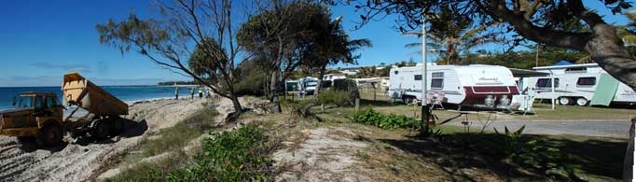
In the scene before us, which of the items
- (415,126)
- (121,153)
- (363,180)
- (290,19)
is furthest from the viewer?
(290,19)

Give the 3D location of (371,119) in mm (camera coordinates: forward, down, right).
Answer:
(9070, 753, 1443)

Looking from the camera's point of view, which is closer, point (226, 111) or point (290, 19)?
point (290, 19)

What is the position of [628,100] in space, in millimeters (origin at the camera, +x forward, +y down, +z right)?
(15641, 433, 14388)

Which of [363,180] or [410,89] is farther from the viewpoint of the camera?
[410,89]

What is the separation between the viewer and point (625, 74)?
1960 mm

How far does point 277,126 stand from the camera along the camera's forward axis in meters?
7.70

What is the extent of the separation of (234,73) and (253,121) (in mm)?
3848

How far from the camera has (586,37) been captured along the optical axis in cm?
221

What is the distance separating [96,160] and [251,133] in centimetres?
621

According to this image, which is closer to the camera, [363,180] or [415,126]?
[363,180]

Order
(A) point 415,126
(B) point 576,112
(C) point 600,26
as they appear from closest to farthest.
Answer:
(C) point 600,26
(A) point 415,126
(B) point 576,112

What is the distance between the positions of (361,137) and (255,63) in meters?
15.3

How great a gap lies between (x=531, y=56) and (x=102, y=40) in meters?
46.4

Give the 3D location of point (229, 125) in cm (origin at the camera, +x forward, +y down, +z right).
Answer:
(962, 99, -252)

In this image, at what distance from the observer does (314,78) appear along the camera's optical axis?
43438 mm

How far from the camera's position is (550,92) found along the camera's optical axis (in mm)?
19266

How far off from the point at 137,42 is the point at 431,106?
1268 cm

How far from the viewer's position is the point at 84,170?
28.2 ft

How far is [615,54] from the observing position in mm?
2023

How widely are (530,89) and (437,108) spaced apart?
601 centimetres

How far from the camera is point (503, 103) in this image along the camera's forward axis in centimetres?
1445

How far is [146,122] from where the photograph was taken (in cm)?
1681
